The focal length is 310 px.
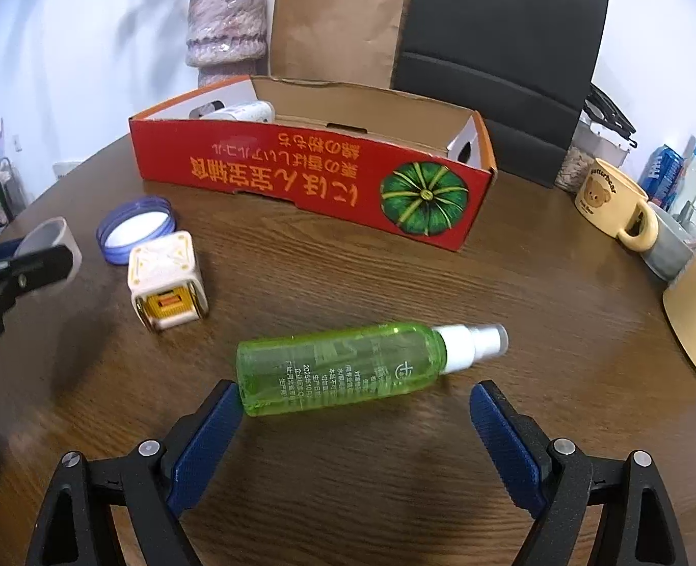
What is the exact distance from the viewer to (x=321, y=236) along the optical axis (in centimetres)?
21.9

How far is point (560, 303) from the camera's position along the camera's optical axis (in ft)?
0.649

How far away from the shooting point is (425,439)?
12.5 cm

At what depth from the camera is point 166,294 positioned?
0.453ft

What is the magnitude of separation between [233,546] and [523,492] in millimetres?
106

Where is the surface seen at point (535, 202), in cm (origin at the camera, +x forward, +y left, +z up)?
(31.8, -22.4, 9.9)

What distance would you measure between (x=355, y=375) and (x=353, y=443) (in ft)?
0.112

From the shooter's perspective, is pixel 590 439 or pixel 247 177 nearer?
pixel 590 439

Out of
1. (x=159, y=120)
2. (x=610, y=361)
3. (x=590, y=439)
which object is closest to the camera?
(x=590, y=439)

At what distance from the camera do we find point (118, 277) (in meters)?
0.173

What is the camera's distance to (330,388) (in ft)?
0.372

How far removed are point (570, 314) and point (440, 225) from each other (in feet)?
0.398

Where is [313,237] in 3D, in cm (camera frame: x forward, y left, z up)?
(21.7, 2.4, 3.2)

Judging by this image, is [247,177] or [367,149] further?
[247,177]

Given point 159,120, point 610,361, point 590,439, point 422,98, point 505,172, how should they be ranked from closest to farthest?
point 590,439, point 610,361, point 159,120, point 422,98, point 505,172

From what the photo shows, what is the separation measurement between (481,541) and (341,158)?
0.228 metres

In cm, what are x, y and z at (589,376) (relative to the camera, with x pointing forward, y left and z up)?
(15.2, -15.7, -6.0)

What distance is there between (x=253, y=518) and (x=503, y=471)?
9.4cm

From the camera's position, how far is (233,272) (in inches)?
7.33

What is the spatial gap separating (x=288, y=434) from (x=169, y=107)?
33.4 centimetres

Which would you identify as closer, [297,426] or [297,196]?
[297,426]

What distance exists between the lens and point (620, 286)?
22.7 cm

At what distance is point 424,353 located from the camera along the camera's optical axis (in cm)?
12.3
